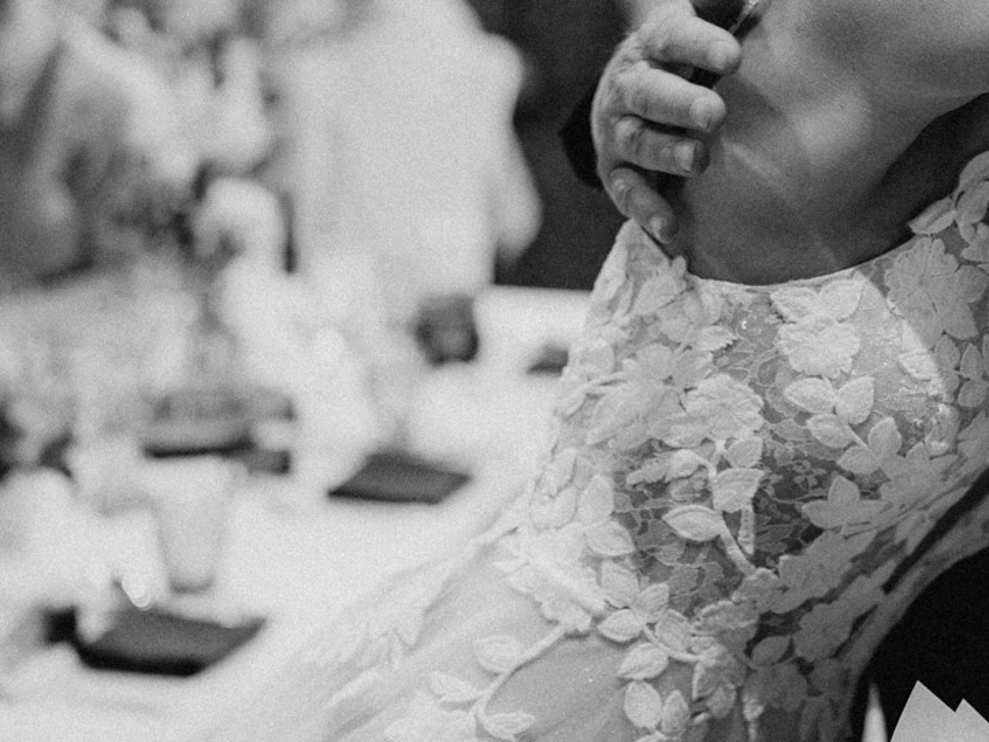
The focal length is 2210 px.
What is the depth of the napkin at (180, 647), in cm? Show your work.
Edges: (75, 643), (262, 620)
Real size: about 18.2 cm
Size in pixels = sqrt((262 - 75)^2 + (643 - 620)^2) = 188 px
Distance from the camera = focal length * real size / size in pixels = 2210 * 18.2 / 188 = 213.9 cm
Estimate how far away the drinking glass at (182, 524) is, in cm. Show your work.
Edges: (186, 456), (196, 592)
Real size: about 13.9 cm
Size in pixels = sqrt((196 - 186)^2 + (592 - 456)^2) = 136 px
Distance from the camera = focal length * real size / size in pixels = 2210 * 13.9 / 136 = 225.9 cm
